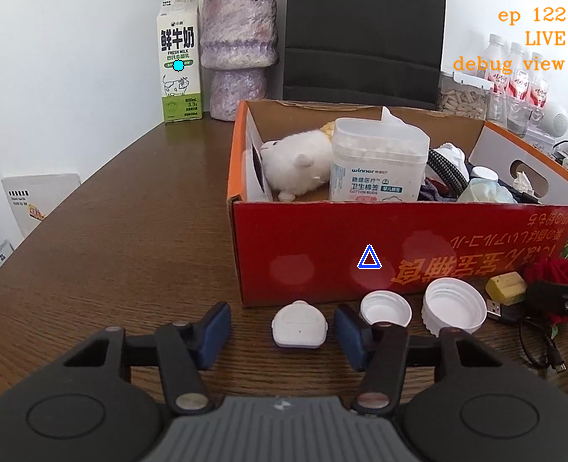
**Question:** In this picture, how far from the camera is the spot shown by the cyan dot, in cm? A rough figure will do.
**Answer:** Depth: 46 cm.

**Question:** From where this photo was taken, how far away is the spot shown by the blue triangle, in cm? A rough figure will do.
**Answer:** The depth is 16 cm.

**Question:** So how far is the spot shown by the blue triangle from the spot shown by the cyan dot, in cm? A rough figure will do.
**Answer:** Roughly 49 cm in a straight line.

